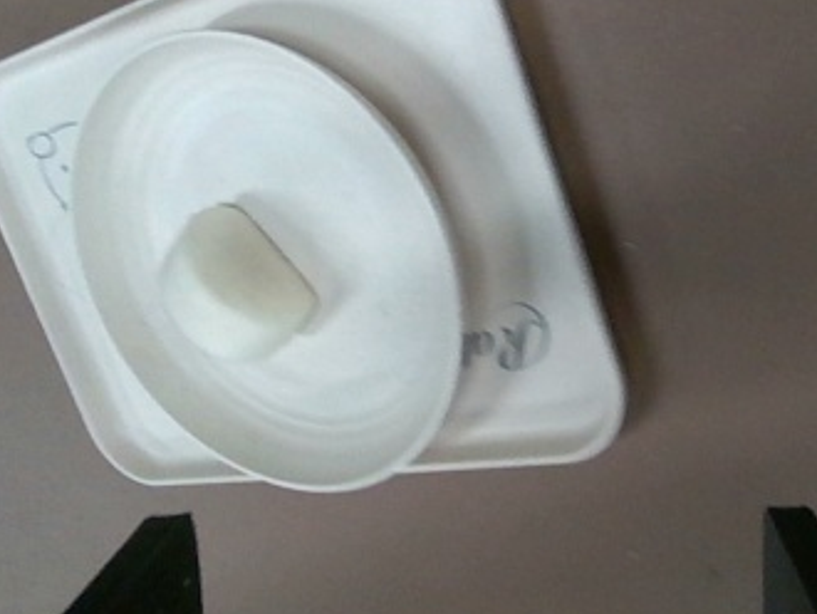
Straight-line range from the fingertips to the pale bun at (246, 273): 27.3 cm.
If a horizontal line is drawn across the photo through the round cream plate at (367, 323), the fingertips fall below it.
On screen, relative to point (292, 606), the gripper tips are higher.
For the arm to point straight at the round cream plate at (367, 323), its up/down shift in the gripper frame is 2.9 cm down.
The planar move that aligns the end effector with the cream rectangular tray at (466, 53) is 1.6 cm left and 8.3 cm up.
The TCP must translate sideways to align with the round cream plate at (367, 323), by 6.2 cm left.
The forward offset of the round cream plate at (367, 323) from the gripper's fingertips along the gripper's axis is 23.6 cm.
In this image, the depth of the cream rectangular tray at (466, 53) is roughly 34.1 cm.
